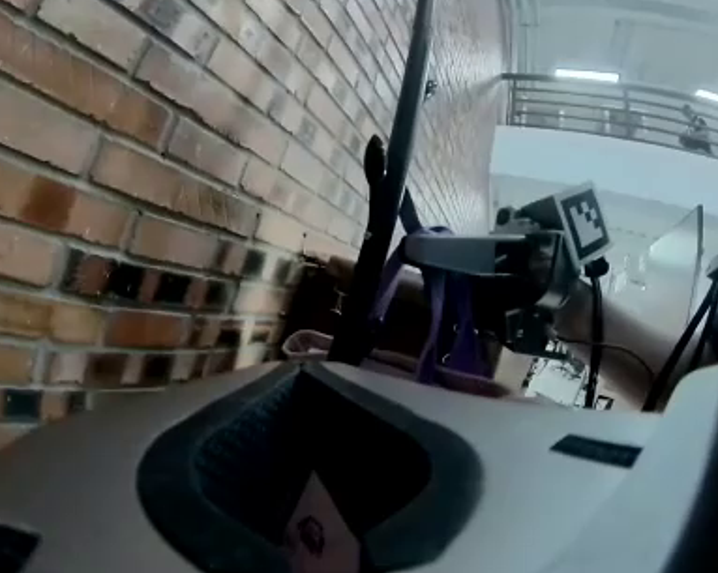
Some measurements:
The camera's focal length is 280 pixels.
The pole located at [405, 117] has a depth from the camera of 25 centimeters.
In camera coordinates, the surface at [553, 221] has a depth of 23 centimeters.
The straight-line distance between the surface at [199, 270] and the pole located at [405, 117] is 33 centimeters.
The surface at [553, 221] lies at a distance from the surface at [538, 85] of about 470 centimeters.
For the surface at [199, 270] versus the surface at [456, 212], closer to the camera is the surface at [199, 270].
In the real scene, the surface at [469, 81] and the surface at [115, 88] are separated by 191 centimeters, point to point.
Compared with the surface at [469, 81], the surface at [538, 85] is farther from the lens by 173 centimeters.
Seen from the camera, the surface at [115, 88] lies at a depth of 17 centimeters.
